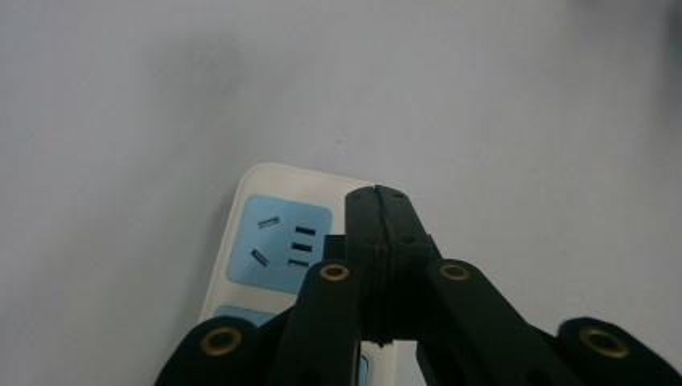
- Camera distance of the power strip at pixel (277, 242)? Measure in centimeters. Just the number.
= 13.2
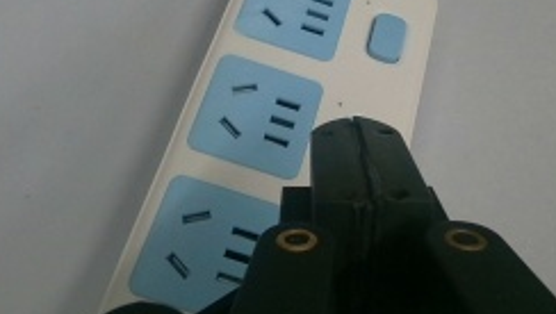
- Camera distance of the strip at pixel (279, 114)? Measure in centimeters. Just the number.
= 15.3
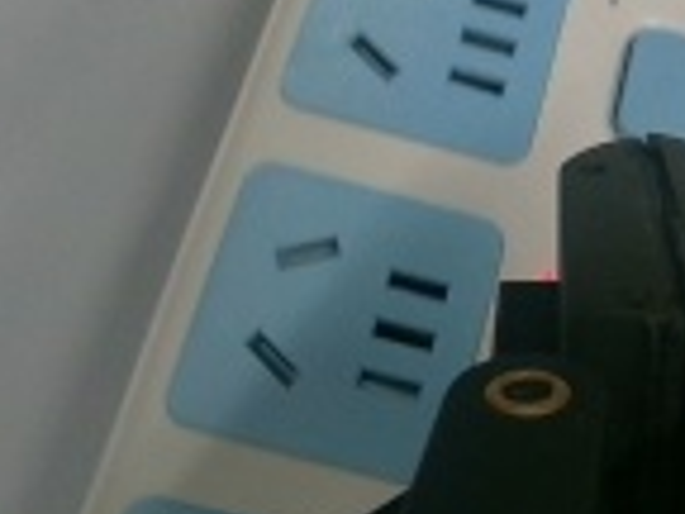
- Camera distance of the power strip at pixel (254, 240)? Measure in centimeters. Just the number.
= 13.4
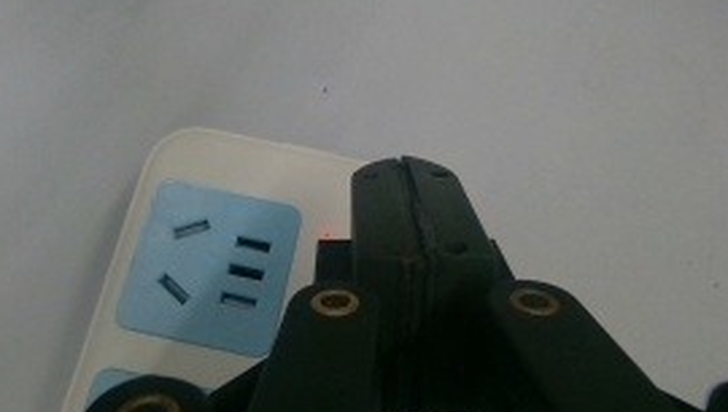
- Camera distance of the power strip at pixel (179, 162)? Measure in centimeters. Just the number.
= 13.6
